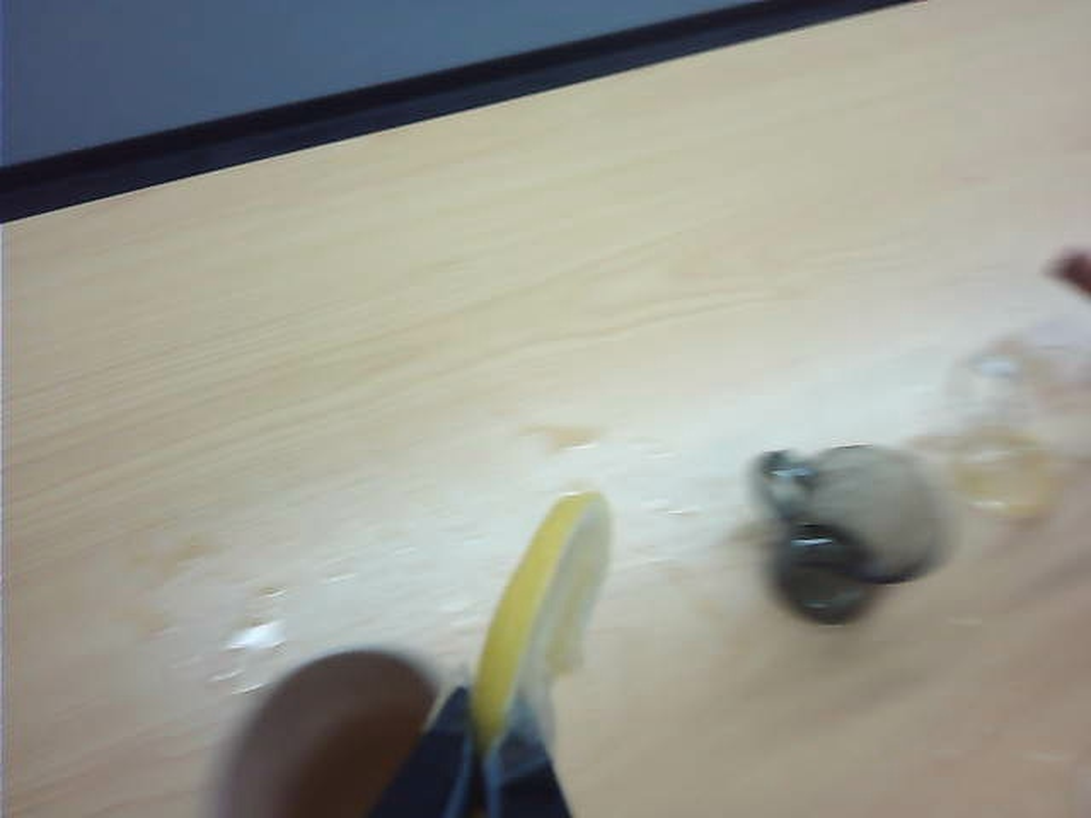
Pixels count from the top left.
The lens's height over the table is 0.33 m.
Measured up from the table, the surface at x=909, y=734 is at 0.00 m.
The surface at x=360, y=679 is 0.08 m above the table.
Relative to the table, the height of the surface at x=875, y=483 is 0.05 m.
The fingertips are 0.23 m off the table.
